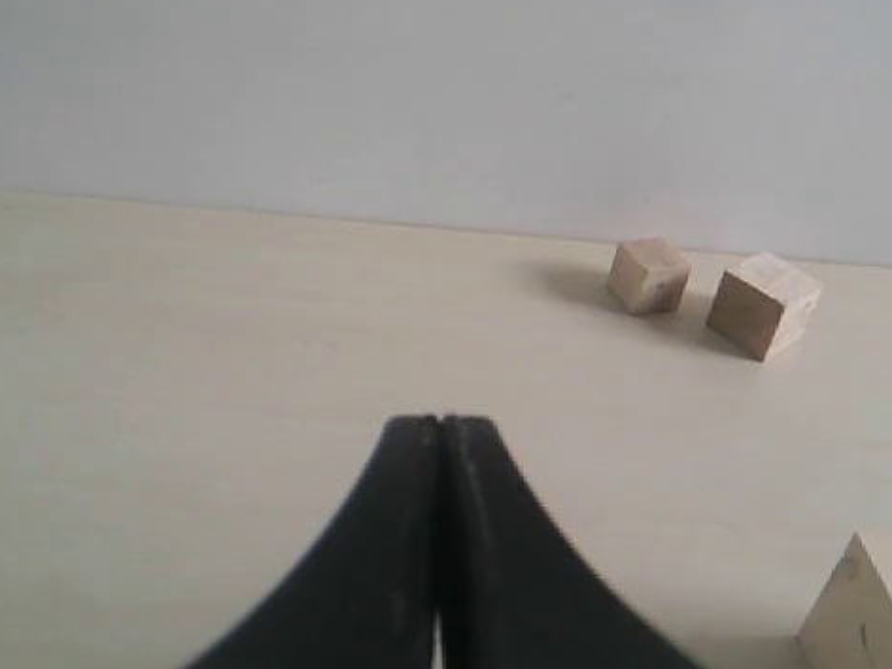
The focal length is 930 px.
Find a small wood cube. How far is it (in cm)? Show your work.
Location: (768, 297)
Opposite edges: (720, 281), (803, 329)
Apparent span = √((803 − 720)² + (329 − 281)²) = 96 px
True span ≈ 6.7 cm
Distance from the camera = focal length × true span ÷ apparent span = 930 × 6.7 ÷ 96 = 64.9 cm
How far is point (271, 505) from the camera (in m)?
0.490
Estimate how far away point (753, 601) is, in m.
0.477
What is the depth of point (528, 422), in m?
0.565
